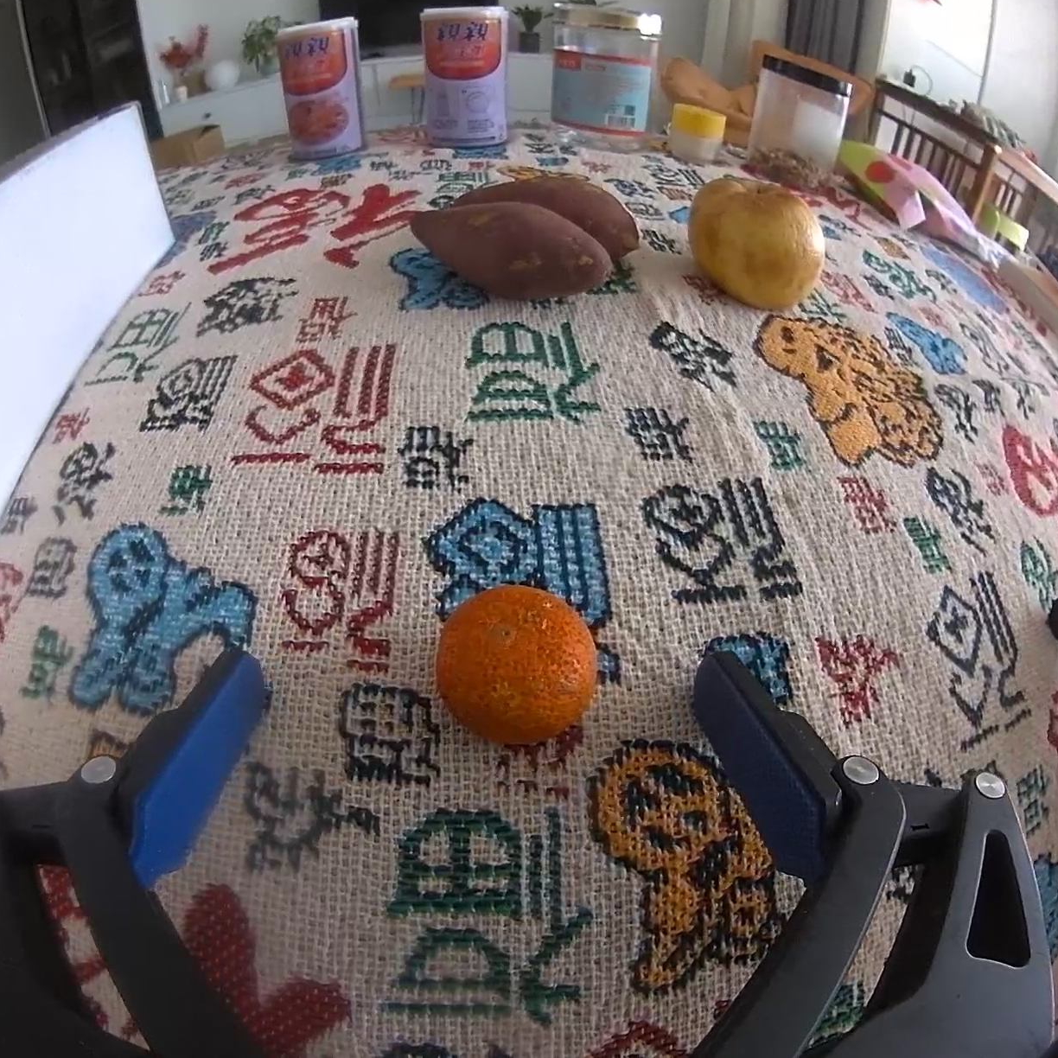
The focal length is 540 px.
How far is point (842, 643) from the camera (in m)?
0.112
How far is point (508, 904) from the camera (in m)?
0.083
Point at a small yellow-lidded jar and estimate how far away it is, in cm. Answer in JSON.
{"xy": [696, 130], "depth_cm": 32.7}
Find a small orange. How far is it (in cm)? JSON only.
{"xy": [518, 658], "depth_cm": 9.3}
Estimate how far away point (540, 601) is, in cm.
10.2
